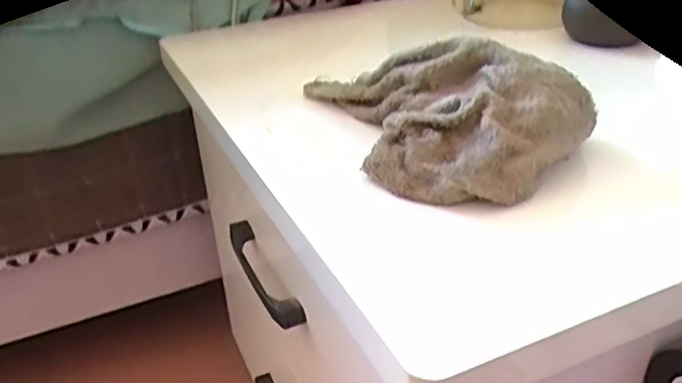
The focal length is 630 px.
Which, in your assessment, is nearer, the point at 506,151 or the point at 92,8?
the point at 506,151

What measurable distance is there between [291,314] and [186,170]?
0.295 m

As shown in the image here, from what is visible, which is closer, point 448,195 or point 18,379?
point 448,195

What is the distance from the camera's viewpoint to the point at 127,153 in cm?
60.7

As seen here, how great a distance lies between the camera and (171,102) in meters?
0.614

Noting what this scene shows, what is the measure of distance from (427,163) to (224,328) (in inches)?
21.14

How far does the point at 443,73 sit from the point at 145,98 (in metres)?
0.336

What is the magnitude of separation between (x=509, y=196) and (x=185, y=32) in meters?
0.363

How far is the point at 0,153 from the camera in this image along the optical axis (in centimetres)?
58.8

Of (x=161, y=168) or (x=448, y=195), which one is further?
(x=161, y=168)

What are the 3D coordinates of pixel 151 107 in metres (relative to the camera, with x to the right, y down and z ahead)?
(-0.181, -0.081, 0.604)

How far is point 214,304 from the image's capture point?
77.8 centimetres

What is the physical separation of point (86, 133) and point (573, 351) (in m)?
0.474

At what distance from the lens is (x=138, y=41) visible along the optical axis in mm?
566

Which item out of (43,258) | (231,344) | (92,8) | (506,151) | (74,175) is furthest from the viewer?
(231,344)

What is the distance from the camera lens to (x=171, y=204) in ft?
2.284

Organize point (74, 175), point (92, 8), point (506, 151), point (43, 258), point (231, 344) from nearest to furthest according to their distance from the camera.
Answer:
point (506, 151), point (92, 8), point (74, 175), point (43, 258), point (231, 344)

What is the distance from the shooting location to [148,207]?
67.7 cm

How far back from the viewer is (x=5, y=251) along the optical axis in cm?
63.4

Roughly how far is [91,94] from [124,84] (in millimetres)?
45

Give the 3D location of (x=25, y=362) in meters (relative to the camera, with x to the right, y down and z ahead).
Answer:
(-0.364, 0.196, 0.729)

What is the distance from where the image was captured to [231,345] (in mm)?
790

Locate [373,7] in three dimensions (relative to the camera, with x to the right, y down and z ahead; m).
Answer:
(0.036, -0.204, 0.702)
